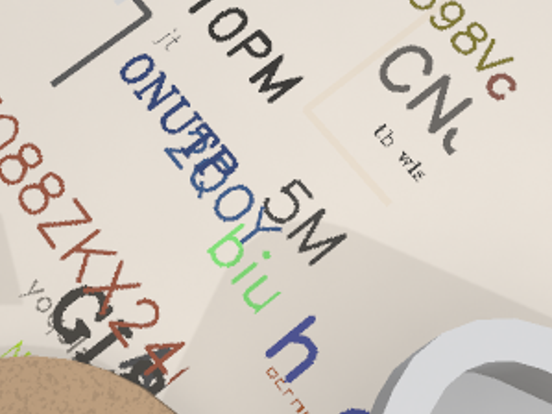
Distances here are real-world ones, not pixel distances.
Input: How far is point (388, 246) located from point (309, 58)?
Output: 0.053 metres
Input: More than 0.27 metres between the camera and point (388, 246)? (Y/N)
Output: N
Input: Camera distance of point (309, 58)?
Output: 0.198 metres
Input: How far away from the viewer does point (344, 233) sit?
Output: 0.185 metres
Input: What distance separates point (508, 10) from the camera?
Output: 0.198 metres
